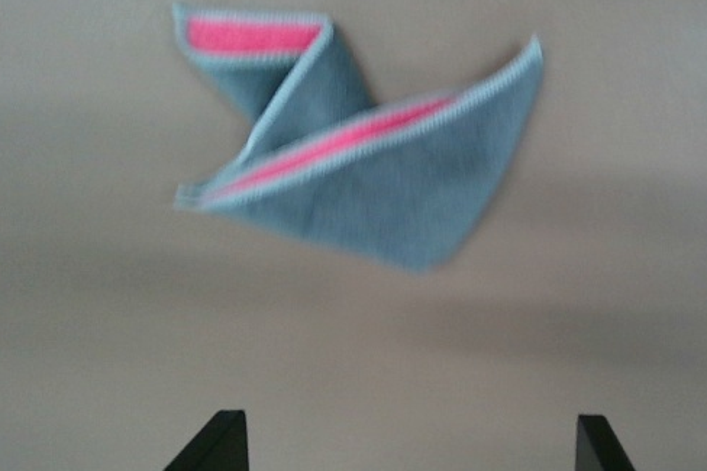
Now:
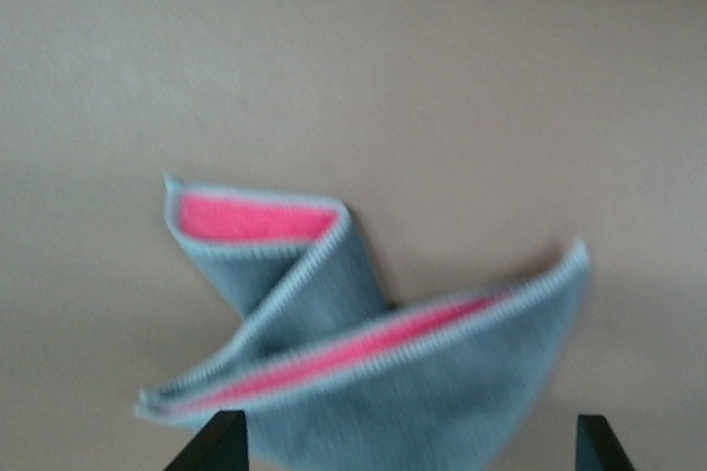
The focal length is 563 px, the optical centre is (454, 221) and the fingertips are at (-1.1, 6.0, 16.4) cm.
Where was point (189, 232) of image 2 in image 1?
[198, 48]
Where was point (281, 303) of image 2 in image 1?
[282, 101]
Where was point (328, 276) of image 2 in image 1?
[319, 78]
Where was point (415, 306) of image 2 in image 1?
[396, 101]
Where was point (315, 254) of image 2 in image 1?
[306, 60]
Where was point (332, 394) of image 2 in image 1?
[331, 174]
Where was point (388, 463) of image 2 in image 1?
[382, 228]
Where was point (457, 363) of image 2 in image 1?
[433, 144]
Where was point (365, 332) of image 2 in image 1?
[356, 122]
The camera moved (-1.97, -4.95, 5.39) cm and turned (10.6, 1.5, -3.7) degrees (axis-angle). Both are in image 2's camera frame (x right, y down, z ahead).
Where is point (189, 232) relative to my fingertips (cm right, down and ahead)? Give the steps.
Match in image 1: (198, 48)
Lens distortion: small
With the camera's turn undone = (198, 48) rotated by (-10.6, -1.5, 3.7) degrees = (199, 140)
Parallax in y = 140 - 232 = -92 px
Pixels from centre = 140 - 221 = -81 px
Depth = (focal length · move down - pixels from centre · move ahead) / parallax = (563 · (-4.95) - (-81) · 5.39) / (-92) = (-2786.85 - (-436.59)) / (-92) = -2350.26 / (-92) = 25.5 cm
Right of the camera = (x - centre x) · depth / focal length = (189 - 454) · 25.5 / 563 = -12.0 cm
Down from the camera = (y - centre y) · depth / focal length = (232 - 221) · 25.5 / 563 = 0.5 cm
Offset = (right, down, depth) - fingertips = (-12.0, 0.5, 25.5) - (-1.1, 6.0, 16.4) = (-10.9, -5.5, 9.1) cm
Between the fingers? no
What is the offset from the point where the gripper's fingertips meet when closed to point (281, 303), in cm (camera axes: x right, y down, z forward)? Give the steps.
Match in image 1: (282, 101)
Lens distortion: small
With the camera's turn undone = (282, 101) rotated by (-10.6, -1.5, 3.7) degrees = (275, 195)
Parallax in y = 195 - 303 = -108 px
Pixels from centre = 195 - 221 = -26 px
Depth = (focal length · move down - pixels from centre · move ahead) / parallax = (563 · (-4.95) - (-26) · 5.39) / (-108) = (-2786.85 - (-140.14)) / (-108) = -2646.71 / (-108) = 24.5 cm
Right of the camera = (x - centre x) · depth / focal length = (281 - 454) · 24.5 / 563 = -7.5 cm
Down from the camera = (y - centre y) · depth / focal length = (303 - 221) · 24.5 / 563 = 3.6 cm
Offset = (right, down, depth) - fingertips = (-7.5, 3.6, 24.5) - (-1.1, 6.0, 16.4) = (-6.4, -2.4, 8.1) cm
Between the fingers? no
